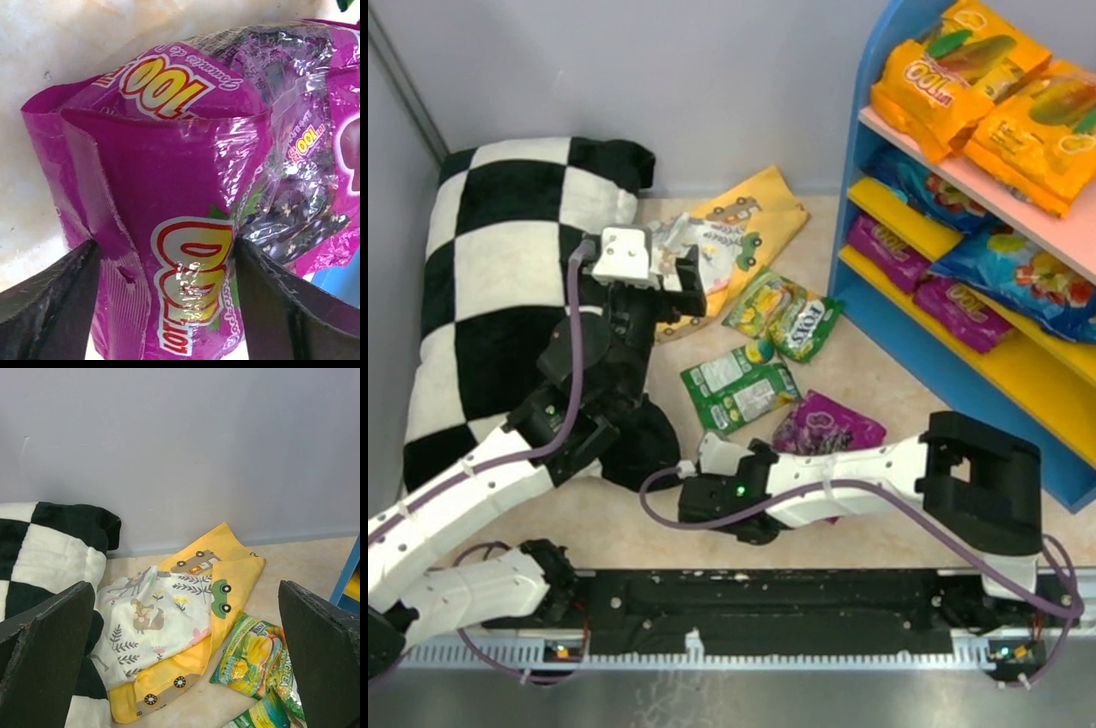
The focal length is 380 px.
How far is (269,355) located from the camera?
0.095m

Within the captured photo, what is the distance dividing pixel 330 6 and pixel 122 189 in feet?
0.560

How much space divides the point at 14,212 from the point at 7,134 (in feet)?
0.100

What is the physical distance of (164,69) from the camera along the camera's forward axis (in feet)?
0.377

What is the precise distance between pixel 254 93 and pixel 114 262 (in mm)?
68

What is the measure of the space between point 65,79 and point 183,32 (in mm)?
52

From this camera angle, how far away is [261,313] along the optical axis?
10.4 cm

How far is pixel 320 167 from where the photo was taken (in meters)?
0.144

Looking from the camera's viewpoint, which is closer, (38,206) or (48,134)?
(48,134)

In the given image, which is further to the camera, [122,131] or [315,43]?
[315,43]

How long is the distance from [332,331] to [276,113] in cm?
7.1

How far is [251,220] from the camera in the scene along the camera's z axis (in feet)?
0.431

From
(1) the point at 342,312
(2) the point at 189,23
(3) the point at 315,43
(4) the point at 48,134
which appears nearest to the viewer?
(1) the point at 342,312

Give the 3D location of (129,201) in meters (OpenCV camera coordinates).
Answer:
(-0.014, 0.006, 0.104)

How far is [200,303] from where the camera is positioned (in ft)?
0.406

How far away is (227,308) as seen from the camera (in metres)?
0.134

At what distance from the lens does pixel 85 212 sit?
0.392ft

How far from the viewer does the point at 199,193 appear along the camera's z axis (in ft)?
0.336

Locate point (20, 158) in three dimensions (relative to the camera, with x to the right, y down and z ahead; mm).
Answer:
(-56, -7, 131)

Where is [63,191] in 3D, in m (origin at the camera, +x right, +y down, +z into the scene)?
(-0.037, 0.004, 0.120)

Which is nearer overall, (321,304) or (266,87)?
(321,304)

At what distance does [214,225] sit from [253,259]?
2.0 cm

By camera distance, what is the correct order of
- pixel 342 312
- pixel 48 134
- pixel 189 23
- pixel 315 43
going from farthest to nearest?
pixel 189 23 → pixel 315 43 → pixel 48 134 → pixel 342 312
